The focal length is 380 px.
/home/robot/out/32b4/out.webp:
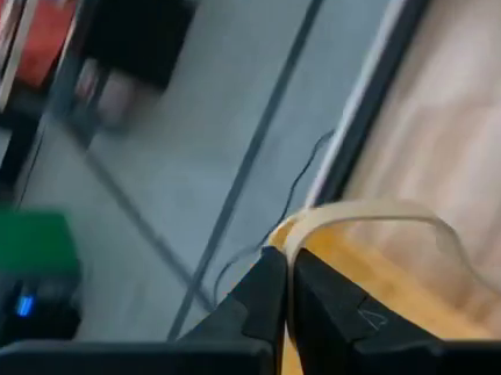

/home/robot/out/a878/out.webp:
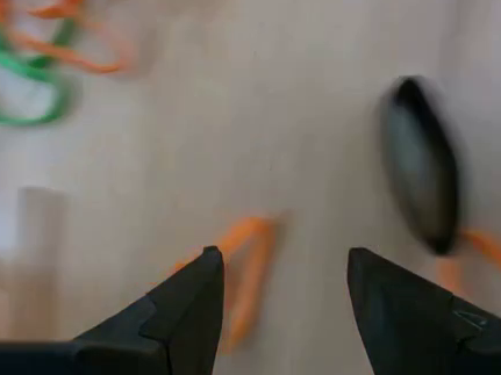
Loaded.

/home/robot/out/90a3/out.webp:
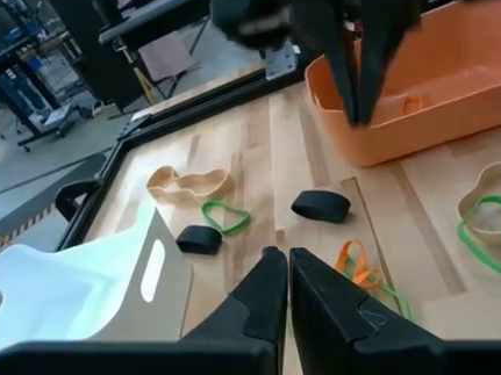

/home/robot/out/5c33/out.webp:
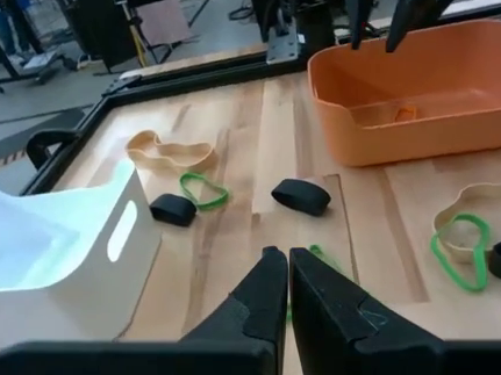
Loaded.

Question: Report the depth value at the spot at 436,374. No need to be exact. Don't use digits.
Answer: Four centimetres.

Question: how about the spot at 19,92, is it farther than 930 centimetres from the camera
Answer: No.

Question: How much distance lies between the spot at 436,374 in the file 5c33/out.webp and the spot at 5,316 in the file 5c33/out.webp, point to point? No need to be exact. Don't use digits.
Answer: Twenty-nine centimetres.

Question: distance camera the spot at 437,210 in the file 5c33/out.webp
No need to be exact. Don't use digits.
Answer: Thirty-one centimetres.

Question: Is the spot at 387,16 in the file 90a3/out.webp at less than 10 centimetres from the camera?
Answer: No.

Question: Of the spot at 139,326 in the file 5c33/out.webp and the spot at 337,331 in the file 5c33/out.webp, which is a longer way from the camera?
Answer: The spot at 139,326 in the file 5c33/out.webp.

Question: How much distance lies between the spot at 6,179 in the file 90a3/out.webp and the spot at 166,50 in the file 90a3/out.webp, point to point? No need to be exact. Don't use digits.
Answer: Two hundred five centimetres.

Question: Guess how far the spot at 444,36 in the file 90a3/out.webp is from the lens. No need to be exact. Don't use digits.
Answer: Forty-one centimetres.

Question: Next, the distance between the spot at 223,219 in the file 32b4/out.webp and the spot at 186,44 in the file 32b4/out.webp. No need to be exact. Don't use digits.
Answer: One hundred twenty-three centimetres.

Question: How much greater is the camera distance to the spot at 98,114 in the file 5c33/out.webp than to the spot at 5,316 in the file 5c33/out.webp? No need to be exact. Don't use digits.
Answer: Thirty-six centimetres.

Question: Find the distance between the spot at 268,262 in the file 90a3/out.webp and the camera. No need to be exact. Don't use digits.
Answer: Nine centimetres.

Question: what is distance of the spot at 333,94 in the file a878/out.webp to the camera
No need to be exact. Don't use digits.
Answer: Fourteen centimetres.

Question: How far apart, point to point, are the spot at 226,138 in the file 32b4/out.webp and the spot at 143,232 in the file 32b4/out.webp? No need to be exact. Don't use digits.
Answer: Eighty-six centimetres.

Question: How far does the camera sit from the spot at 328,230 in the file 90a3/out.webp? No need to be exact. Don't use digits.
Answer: Thirty-three centimetres.

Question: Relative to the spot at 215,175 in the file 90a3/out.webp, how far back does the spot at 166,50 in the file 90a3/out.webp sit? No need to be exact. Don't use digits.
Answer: Two hundred ninety-nine centimetres.

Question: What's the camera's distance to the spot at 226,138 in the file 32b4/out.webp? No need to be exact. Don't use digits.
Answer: One hundred ninety-one centimetres.

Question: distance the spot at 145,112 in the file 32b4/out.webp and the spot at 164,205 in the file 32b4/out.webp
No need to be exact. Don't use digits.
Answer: Seventy-seven centimetres.

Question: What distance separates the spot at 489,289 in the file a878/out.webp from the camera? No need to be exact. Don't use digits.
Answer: Thirteen centimetres.

